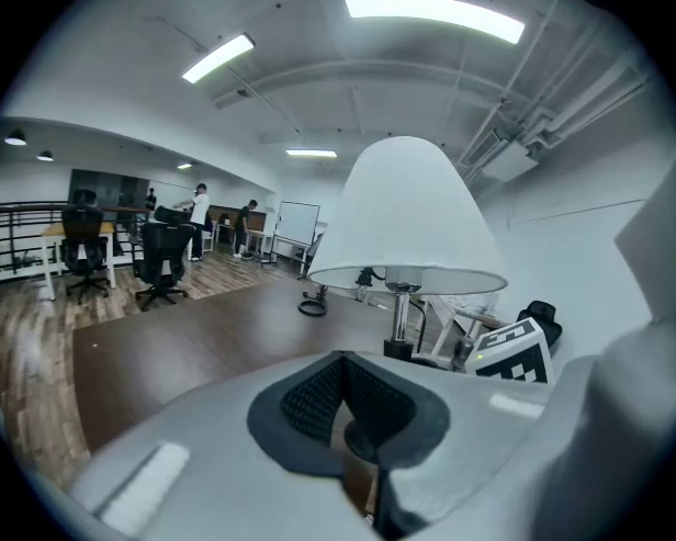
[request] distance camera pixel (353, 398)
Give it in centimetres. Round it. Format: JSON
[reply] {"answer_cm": 9}
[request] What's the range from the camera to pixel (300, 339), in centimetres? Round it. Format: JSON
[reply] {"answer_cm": 53}
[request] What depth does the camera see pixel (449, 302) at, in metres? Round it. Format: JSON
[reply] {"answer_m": 1.58}
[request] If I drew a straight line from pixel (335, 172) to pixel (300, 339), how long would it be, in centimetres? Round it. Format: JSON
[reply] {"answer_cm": 469}
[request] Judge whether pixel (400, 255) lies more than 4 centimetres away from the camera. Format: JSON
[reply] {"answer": true}
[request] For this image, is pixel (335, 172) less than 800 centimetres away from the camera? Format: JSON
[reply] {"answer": true}
